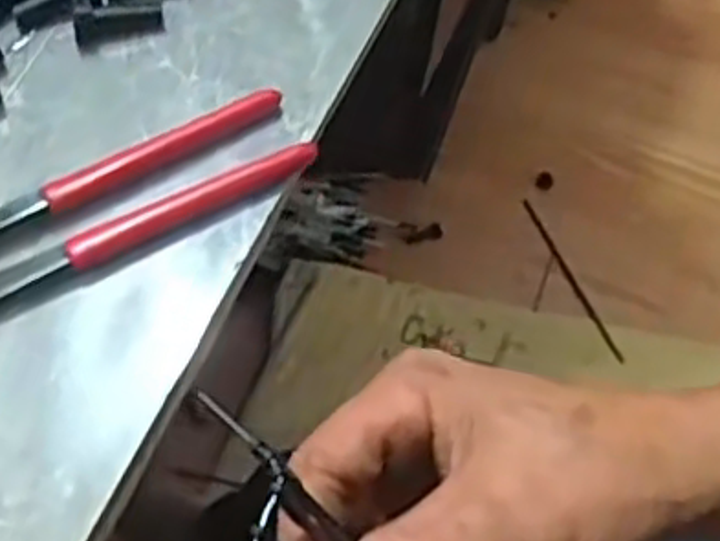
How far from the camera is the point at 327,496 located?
0.307m

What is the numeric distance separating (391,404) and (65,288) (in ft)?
0.453

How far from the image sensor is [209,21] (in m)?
0.445

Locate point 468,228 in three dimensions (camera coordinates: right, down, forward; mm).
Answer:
(129, -54, 1331)

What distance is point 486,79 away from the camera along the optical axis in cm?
155.0

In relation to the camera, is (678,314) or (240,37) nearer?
(240,37)

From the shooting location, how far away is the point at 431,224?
1.311 m

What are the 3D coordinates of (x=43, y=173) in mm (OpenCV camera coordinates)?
(-123, -37, 403)

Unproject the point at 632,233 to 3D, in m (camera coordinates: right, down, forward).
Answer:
(0.334, -0.049, 1.380)

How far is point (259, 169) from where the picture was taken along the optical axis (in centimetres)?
39.7

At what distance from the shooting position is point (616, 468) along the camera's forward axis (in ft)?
0.991

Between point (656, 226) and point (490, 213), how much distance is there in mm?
212

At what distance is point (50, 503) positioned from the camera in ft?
1.156

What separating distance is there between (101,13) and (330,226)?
2.687ft

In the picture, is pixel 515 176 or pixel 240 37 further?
pixel 515 176

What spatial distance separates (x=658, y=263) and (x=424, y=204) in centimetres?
29.4

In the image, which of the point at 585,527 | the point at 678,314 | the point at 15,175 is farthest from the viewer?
the point at 678,314

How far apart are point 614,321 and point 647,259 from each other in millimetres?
105

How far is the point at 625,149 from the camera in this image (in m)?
1.439

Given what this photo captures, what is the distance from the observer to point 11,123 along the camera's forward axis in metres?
0.415

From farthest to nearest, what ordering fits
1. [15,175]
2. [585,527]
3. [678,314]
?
1. [678,314]
2. [15,175]
3. [585,527]

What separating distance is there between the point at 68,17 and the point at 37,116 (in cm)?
4.8

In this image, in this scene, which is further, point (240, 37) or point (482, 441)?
point (240, 37)
